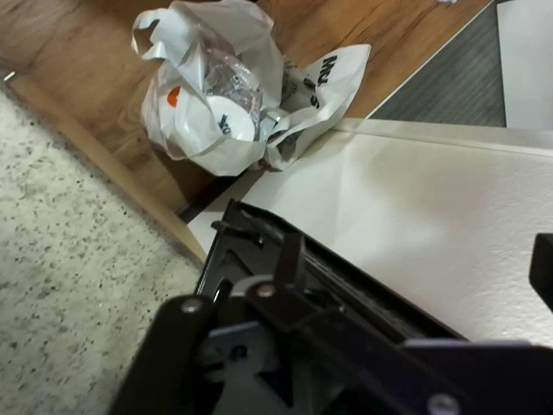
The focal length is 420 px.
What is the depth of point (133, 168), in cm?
108.7
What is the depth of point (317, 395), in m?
0.100
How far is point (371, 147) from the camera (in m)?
0.810
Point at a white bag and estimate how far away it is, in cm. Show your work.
Pixel: (252, 120)
Opposite edges: (139, 54), (333, 125)
Span in the image = √((333 - 139)² + (125 - 54)²) = 207 px
Real span ≈ 40.1 cm
Depth = focal length × real span / span in the image = 420 × 40.1 / 207 = 81.4 cm
